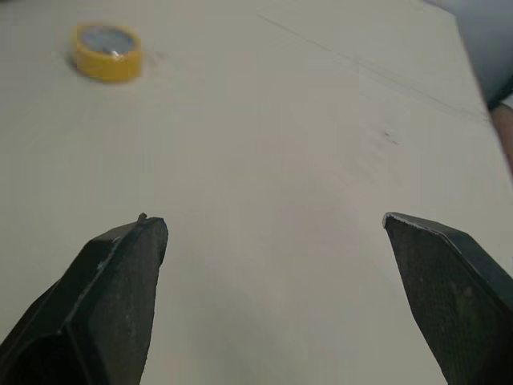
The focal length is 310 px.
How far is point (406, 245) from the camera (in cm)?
8.7
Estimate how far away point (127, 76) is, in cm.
22.6
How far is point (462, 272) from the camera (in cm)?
6.3
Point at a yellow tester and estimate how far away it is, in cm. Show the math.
Position in the image: (107, 50)
Opposite edges: (74, 52), (141, 52)
Apparent span = 141 - 74 = 67 px
Actual span: about 4.4 cm
Distance from the camera = focal length * actual span / apparent span = 310 * 4.4 / 67 = 20.4 cm
